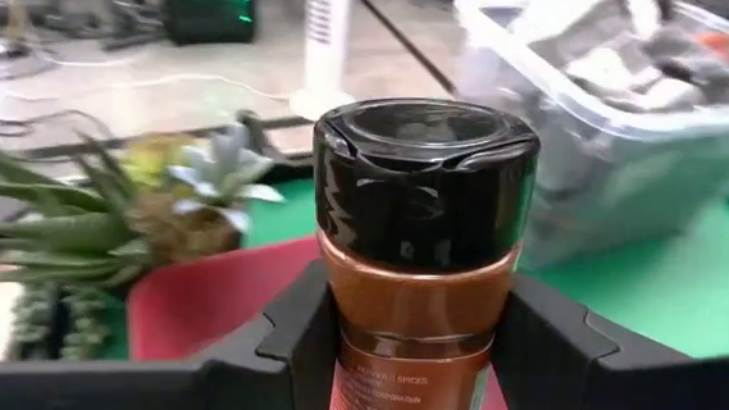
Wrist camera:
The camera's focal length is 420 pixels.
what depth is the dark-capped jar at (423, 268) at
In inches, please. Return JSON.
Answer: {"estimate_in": 2.8}
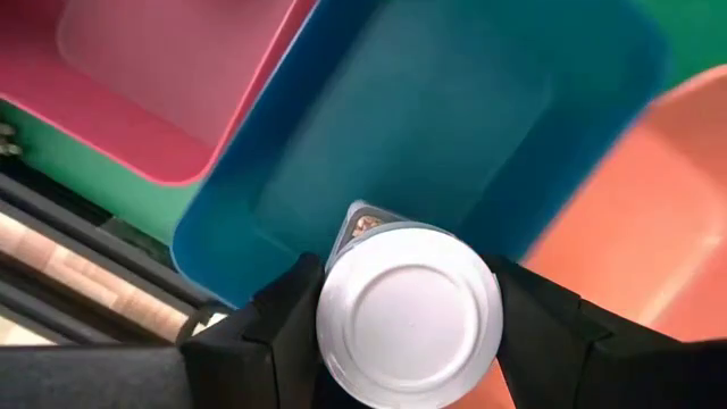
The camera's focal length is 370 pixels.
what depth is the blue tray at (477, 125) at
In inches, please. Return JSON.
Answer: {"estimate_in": 8.1}
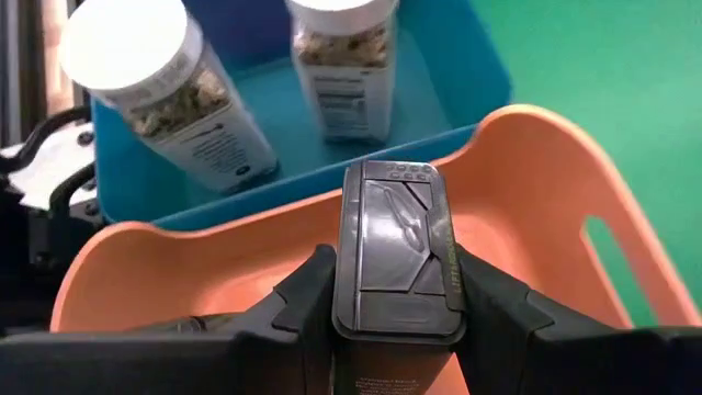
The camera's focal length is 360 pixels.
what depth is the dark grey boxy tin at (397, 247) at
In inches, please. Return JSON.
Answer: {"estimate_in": 3.6}
